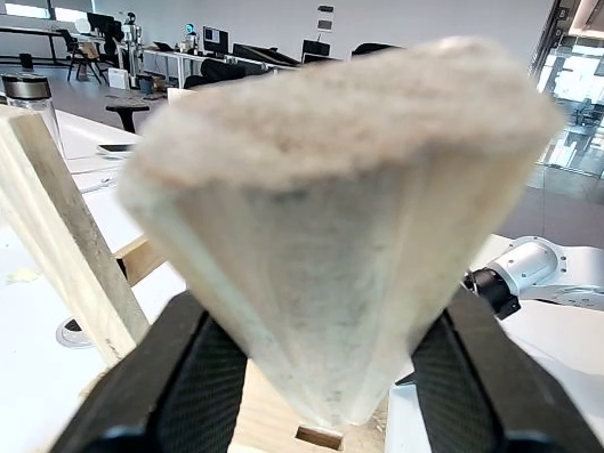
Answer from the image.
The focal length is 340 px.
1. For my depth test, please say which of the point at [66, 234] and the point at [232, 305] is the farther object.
the point at [66, 234]
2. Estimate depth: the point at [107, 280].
7.4 in
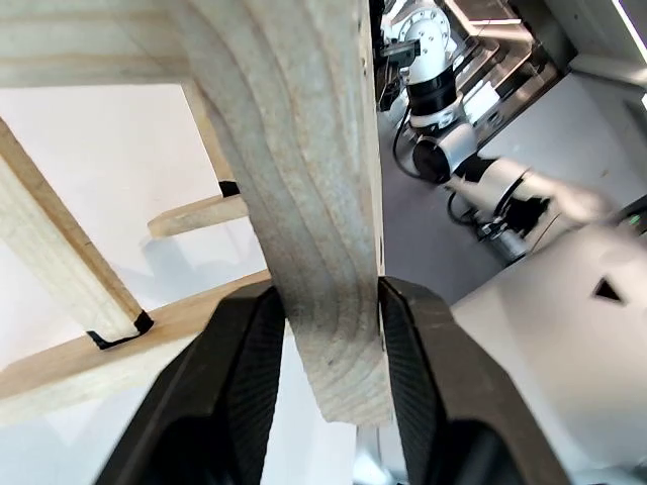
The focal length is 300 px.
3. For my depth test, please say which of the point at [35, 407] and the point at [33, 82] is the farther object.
the point at [35, 407]
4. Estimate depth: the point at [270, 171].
2.7 in
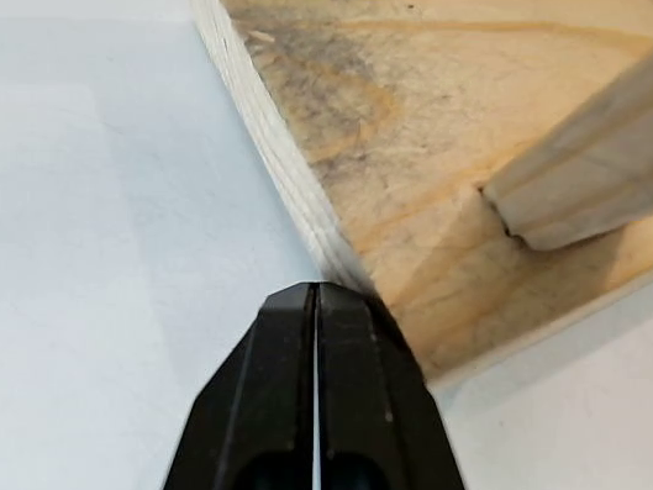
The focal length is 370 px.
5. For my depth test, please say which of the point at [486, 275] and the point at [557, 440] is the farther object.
the point at [557, 440]
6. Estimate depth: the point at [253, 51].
4.3 in
